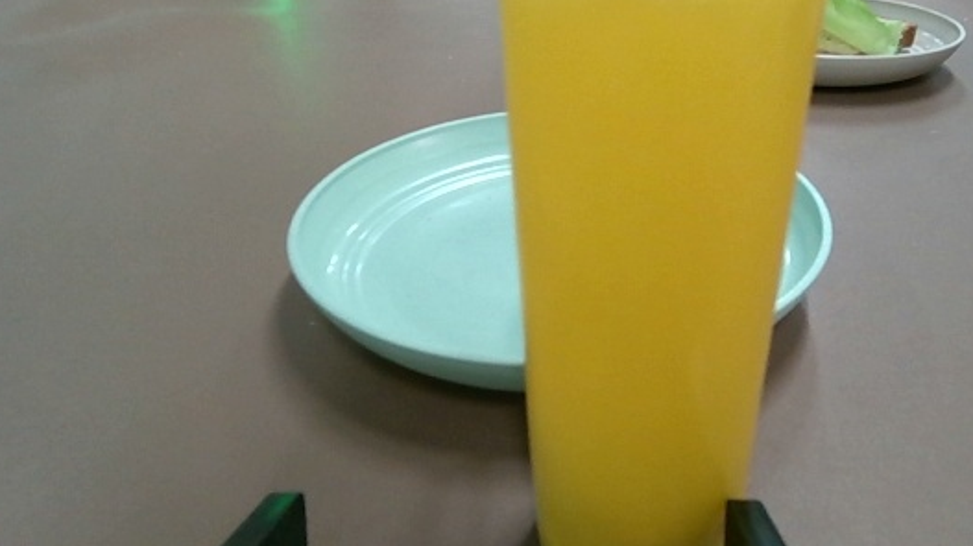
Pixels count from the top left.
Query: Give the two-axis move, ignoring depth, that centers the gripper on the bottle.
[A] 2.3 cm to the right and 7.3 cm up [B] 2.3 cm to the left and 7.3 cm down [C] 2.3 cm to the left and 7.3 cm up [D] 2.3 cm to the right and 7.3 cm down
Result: A
